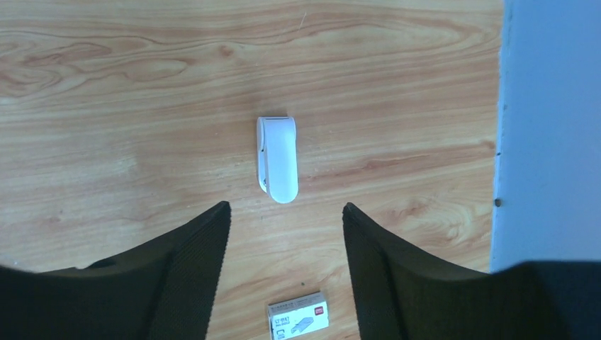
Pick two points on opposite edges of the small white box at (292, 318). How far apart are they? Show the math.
Physical size ≈ 5.5 cm
Edges: (270, 324), (327, 309)
Apparent size = √((327 - 270)² + (324 - 309)²) = 59 px
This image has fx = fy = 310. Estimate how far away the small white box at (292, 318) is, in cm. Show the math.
Distance = focal length × physical size / apparent size = 310 × 5.5 / 59 = 28.9 cm
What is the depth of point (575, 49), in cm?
27.3
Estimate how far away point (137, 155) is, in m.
0.233
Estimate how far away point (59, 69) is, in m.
0.208
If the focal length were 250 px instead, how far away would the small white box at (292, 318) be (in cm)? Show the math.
Distance = focal length × physical size / apparent size = 250 × 5.5 / 59 = 23.3 cm
